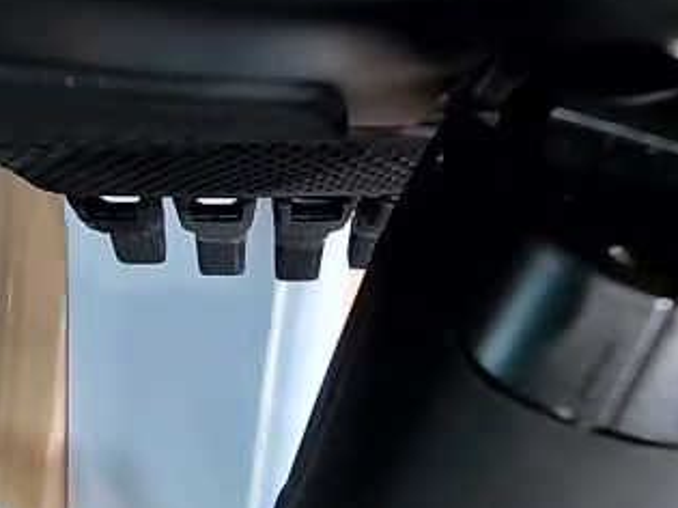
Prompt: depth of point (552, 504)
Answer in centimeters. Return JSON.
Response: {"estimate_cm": 5.1}

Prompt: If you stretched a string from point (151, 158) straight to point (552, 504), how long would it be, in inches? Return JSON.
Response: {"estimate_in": 2.8}

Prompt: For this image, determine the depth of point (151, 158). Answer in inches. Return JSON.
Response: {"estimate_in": 3.7}

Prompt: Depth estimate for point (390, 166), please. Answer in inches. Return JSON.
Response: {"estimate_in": 3.7}

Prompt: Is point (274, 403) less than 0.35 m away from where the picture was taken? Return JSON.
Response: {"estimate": true}

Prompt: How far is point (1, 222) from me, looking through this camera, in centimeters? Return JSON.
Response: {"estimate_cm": 54.6}

